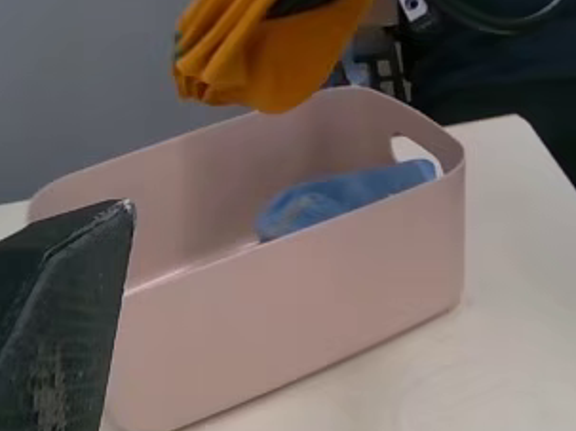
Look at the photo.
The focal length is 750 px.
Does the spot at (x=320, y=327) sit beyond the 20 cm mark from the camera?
Yes.
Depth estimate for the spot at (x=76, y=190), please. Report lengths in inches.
18.6 in.
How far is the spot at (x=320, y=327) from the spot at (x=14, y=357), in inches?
13.2 in.
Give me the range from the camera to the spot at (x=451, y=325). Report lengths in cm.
42.7 cm.
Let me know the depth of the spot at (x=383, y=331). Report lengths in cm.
41.6 cm.
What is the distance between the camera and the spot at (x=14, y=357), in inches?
2.6 in.
